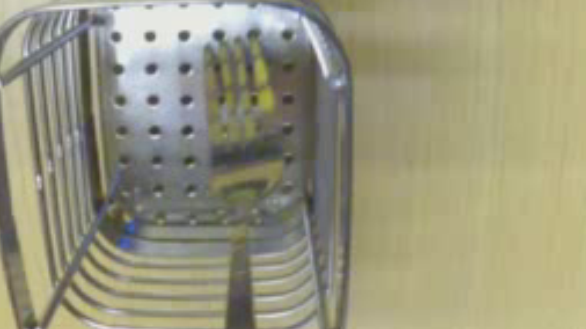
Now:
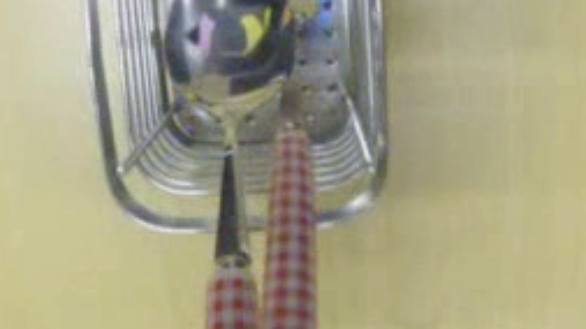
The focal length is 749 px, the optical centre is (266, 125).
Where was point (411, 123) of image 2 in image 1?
[375, 203]
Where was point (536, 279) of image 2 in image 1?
out of view
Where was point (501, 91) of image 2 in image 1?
[473, 173]
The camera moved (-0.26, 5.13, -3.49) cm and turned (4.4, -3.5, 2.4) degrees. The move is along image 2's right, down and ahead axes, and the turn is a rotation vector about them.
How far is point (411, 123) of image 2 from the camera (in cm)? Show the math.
Same point in image 1: (375, 203)
Lens distortion: too large to triangulate
Depth by eye ~ 29.2 cm
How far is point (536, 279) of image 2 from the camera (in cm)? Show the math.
Same point in image 1: out of view, so can't triangulate
Depth by eye ~ 30.3 cm
